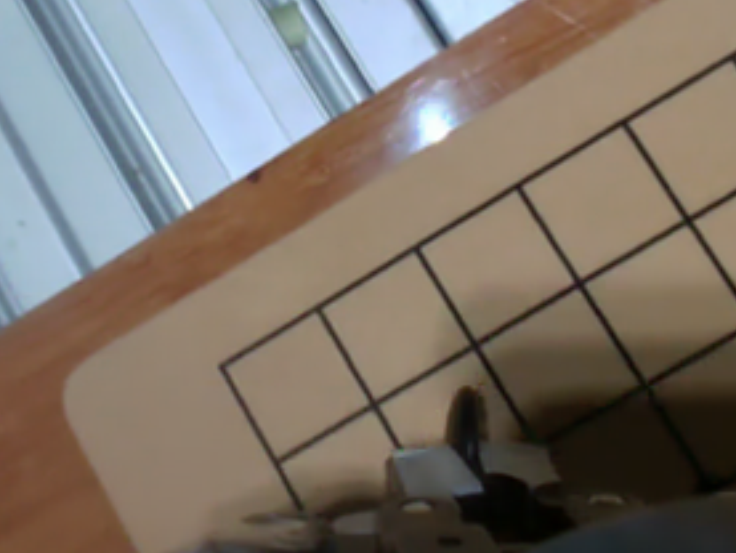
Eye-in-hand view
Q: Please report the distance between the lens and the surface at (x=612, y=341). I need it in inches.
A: Roughly 9.5 in from the viewpoint.
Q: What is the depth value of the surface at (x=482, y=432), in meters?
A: It's about 0.219 m away.
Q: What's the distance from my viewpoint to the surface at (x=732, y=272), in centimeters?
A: That's 23.9 cm.
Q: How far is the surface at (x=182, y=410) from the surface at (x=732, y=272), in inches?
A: Somewhere around 4.4 in.
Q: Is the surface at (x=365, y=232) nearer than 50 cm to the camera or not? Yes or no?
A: yes
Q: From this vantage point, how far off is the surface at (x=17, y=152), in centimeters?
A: Somewhere near 26.0 cm.
